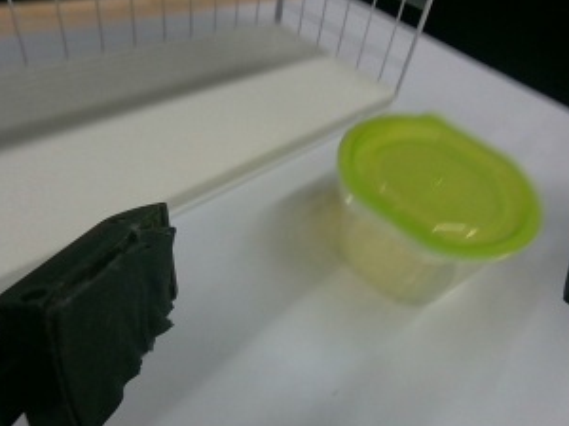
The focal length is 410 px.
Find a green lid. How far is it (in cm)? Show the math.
Location: (439, 184)
Edges: (348, 131), (530, 240)
Apparent size = sqrt((530 - 348)^2 + (240 - 131)^2) = 212 px
Actual size ≈ 10.2 cm
Depth = focal length * actual size / apparent size = 410 * 10.2 / 212 = 19.7 cm
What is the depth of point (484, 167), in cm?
22.7
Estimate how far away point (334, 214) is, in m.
0.259
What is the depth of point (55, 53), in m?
0.300
